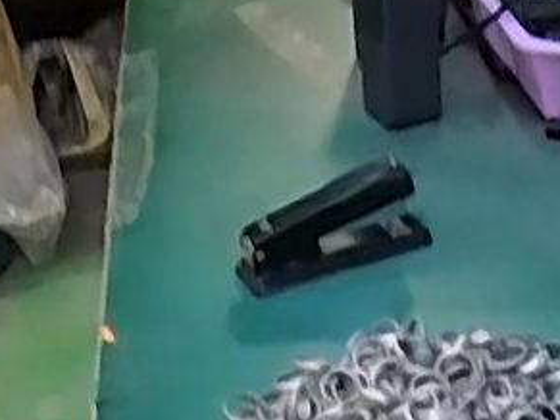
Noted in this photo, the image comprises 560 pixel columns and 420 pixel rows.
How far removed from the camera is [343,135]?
3.165ft

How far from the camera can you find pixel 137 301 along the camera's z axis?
75.1 cm

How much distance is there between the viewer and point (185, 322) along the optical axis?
0.710 m

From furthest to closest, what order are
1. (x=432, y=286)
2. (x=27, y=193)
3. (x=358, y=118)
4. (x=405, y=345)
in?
(x=27, y=193) > (x=358, y=118) > (x=432, y=286) > (x=405, y=345)

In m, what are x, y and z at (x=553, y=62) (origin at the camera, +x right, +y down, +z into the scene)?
(0.205, -0.111, 0.853)

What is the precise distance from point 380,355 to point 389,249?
16.2cm

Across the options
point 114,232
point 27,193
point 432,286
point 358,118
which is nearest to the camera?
point 432,286

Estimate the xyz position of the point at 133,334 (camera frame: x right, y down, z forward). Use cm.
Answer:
(-9.0, 7.6, 71.1)

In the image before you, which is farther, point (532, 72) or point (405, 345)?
point (532, 72)

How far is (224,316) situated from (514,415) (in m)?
0.221

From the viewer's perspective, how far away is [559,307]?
0.676 meters

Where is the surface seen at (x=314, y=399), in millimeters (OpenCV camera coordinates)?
(18, 98, 589)

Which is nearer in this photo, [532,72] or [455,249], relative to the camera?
[455,249]

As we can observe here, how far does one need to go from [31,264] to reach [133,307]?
1.625 metres

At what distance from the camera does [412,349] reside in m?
0.593

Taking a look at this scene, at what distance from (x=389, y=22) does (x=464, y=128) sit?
0.355ft

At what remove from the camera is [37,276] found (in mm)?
2306

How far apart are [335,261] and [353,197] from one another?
50 millimetres

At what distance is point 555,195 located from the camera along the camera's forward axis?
0.815 m

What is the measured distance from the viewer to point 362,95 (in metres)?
0.994

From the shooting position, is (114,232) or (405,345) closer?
(405,345)

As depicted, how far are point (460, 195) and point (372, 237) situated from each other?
0.283 feet

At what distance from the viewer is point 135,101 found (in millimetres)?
1045
